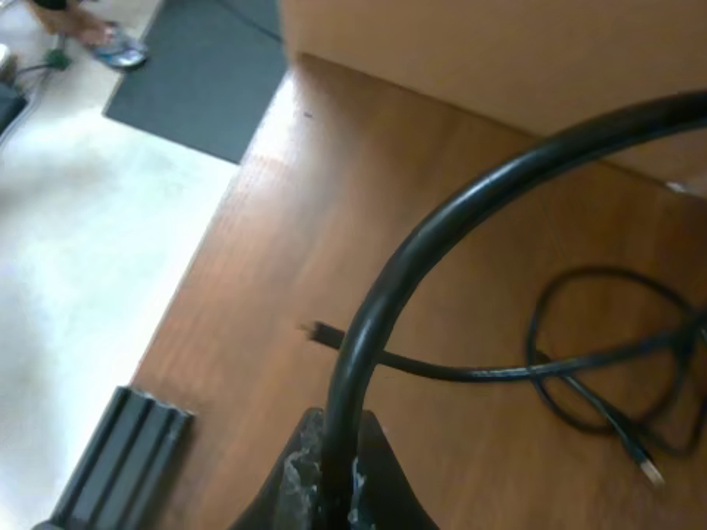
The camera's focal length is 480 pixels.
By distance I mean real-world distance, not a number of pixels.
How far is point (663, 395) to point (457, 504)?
Approximately 0.7ft.
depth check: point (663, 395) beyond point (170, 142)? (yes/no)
no
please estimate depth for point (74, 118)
About 4.6ft from the camera.
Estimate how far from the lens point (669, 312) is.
Somewhere near 1.4ft.
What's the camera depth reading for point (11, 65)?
4.5ft from the camera.
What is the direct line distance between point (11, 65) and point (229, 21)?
I get 2.1ft.
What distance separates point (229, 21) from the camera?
4.8ft or so.
